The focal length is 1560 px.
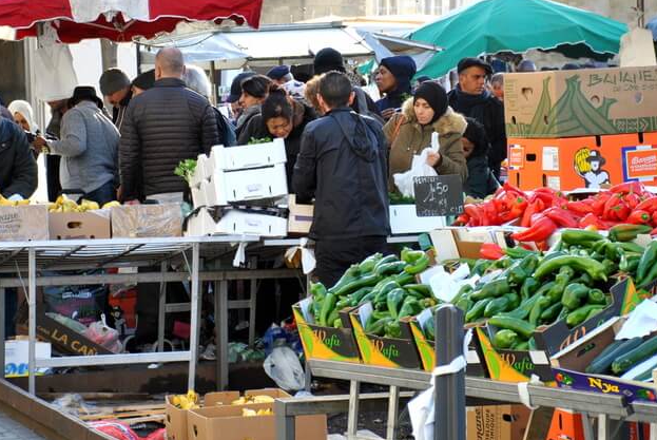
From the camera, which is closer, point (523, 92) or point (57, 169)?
point (523, 92)

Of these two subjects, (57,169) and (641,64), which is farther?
(57,169)

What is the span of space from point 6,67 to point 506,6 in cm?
790

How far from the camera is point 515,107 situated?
10.0 meters

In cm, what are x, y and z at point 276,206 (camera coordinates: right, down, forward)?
(-33, -9, 1011)

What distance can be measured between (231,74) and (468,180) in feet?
93.2

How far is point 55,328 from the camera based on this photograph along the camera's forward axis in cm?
1025

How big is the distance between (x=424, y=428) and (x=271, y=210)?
4.97m

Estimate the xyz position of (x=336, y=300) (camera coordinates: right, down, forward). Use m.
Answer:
(0.04, 0.34, 6.55)

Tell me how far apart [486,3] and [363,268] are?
39.8ft

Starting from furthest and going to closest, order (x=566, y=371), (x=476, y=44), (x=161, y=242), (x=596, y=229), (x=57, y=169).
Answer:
(x=476, y=44) > (x=57, y=169) > (x=161, y=242) > (x=596, y=229) > (x=566, y=371)

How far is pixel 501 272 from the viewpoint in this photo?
616 cm

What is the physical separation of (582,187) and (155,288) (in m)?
3.24

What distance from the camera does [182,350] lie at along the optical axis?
1085 centimetres

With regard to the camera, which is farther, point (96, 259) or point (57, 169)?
point (57, 169)

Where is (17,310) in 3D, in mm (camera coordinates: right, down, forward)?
(-2354, 686, 11842)

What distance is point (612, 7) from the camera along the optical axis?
27.4m

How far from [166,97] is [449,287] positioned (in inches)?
198

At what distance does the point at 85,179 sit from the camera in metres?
12.0

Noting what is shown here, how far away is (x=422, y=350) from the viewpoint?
5746 mm

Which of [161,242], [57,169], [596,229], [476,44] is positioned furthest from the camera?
[476,44]

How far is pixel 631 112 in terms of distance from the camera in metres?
9.77

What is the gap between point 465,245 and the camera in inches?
291
